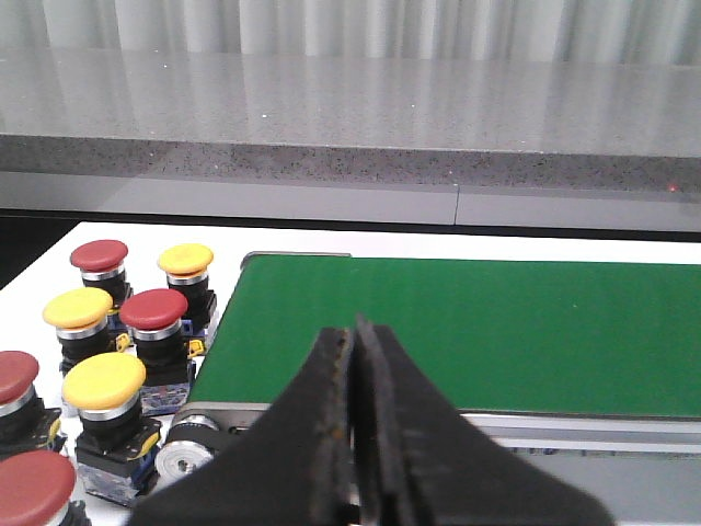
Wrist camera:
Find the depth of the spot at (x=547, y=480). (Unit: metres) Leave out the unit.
0.064
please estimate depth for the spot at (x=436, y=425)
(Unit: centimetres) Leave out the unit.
7.8
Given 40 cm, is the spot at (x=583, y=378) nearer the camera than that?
Yes
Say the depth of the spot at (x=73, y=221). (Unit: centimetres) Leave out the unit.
60.9
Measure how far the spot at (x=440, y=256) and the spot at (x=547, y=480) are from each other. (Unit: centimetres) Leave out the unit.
47.9
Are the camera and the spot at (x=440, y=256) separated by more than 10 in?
Yes
